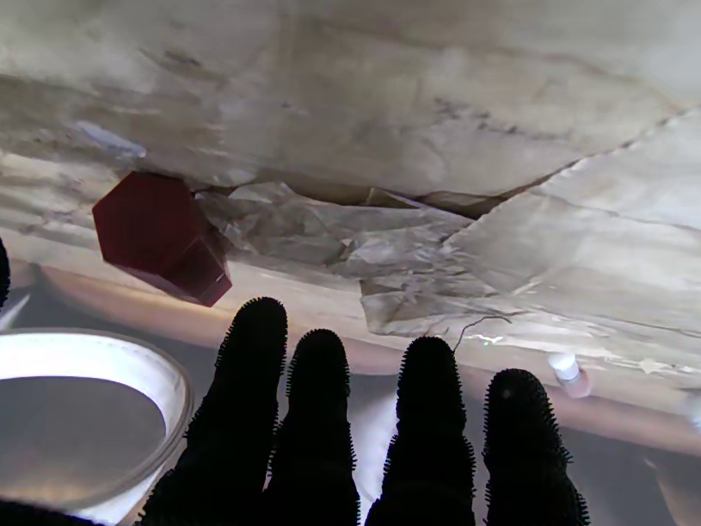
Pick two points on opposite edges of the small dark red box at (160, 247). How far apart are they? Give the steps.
Real size: about 2.1 cm
Edge pixels: (144, 281), (190, 190)
Apparent size = sqrt((190 - 144)^2 + (281 - 190)^2) = 102 px
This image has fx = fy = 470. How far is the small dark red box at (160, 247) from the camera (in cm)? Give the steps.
Distance = focal length * real size / apparent size = 470 * 2.1 / 102 = 9.7 cm
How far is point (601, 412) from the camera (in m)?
0.425
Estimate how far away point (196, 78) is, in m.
0.063
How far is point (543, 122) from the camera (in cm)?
5.4
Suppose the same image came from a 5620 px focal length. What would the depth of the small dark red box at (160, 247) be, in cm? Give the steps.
Distance = focal length * real size / apparent size = 5620 * 2.1 / 102 = 115.7 cm
